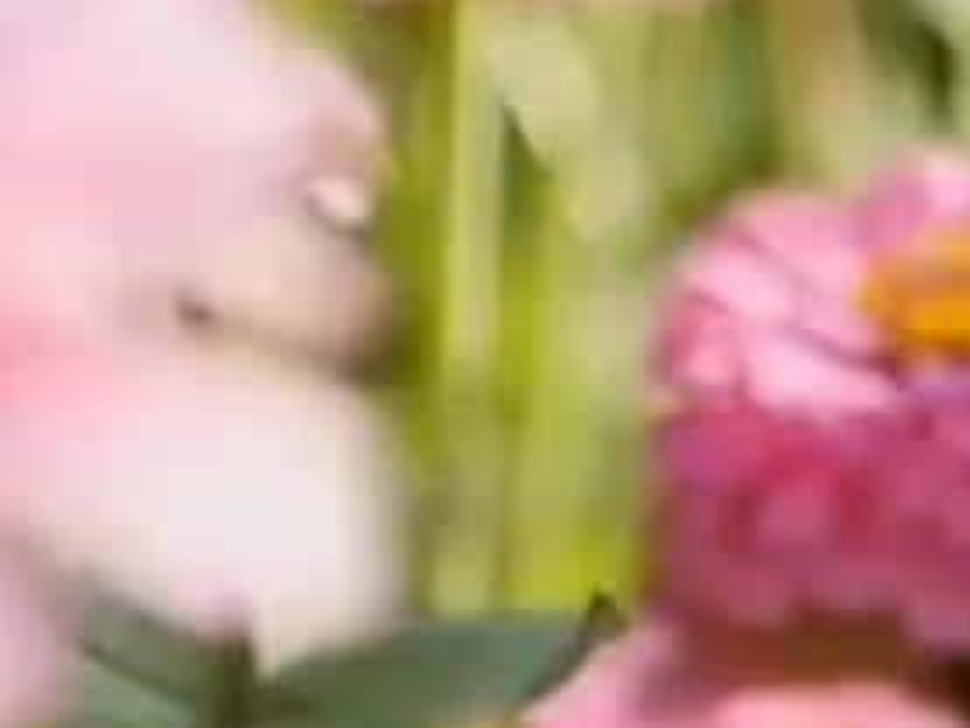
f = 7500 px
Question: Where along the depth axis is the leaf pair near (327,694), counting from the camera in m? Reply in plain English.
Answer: I'd say 0.797 m.

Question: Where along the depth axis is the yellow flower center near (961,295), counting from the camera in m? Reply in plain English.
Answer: I'd say 0.859 m.

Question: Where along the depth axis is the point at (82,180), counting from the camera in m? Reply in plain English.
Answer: I'd say 0.618 m.

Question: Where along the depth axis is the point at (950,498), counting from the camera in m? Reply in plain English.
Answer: I'd say 0.831 m.

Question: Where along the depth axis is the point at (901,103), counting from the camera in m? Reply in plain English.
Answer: I'd say 1.154 m.

